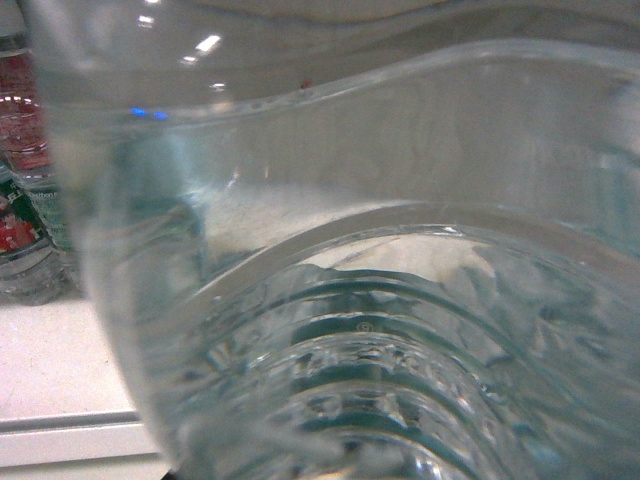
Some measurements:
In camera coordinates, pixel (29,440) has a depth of 262 mm.
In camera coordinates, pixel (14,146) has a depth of 244 mm.
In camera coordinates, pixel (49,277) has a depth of 329 mm.
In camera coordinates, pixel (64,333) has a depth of 322 mm.
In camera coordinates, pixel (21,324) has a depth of 329 mm.
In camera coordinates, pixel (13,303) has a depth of 336 mm.
